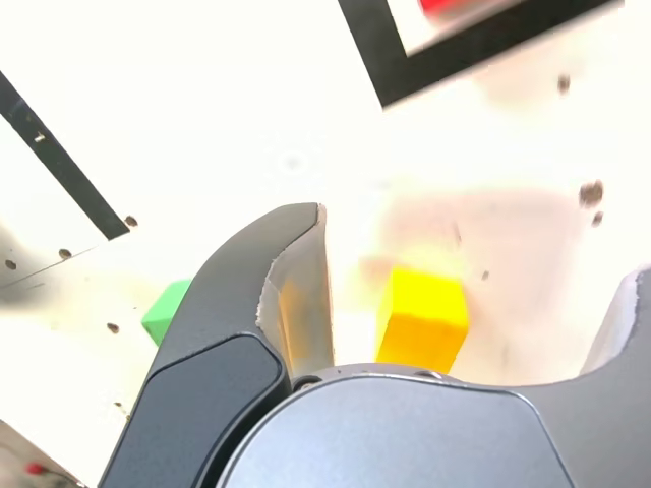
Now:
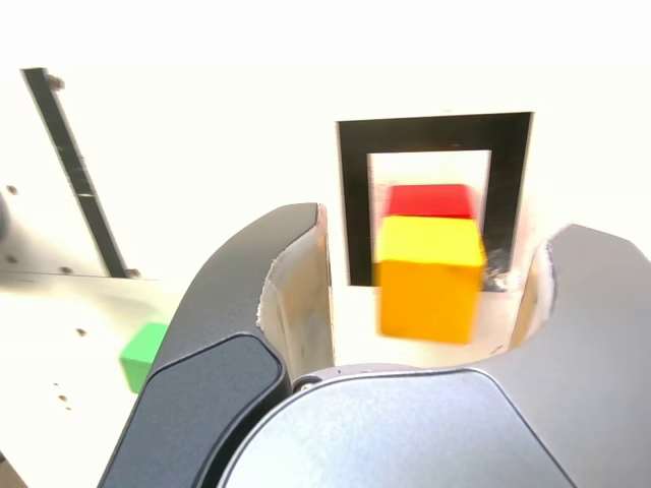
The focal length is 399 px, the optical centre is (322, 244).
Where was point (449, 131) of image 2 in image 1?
out of view
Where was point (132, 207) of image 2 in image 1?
[92, 130]
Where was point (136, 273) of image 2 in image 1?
[132, 222]
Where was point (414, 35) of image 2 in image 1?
out of view
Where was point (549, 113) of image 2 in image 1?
out of view
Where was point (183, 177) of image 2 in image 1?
[126, 53]
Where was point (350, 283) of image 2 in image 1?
[383, 108]
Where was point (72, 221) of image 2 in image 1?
[42, 183]
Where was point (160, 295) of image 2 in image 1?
[168, 240]
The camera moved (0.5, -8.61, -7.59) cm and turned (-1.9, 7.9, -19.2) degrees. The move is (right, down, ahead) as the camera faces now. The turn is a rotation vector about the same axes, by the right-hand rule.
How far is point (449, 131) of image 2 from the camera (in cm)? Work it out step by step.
Same point in image 1: out of view, so can't triangulate
Depth ≈ 20.3 cm
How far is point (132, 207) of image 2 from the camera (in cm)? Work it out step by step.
Same point in image 1: (92, 130)
Lens distortion: small
Corrected for the turn = (92, 130) rotated by (1.9, -7.9, 19.2) degrees = (69, 18)
Shift in y = 18 − 207 = -189 px
Pixels from centre = 18 − 244 = -226 px
Depth = (focal length × move down − pixels from centre × move ahead) ÷ shift = (399 × (-8.61) − (-226) × (-7.59)) ÷ (-189) = (-3435.39 − 1715.34) ÷ (-189) = -5150.73 ÷ (-189) = 27.3 cm
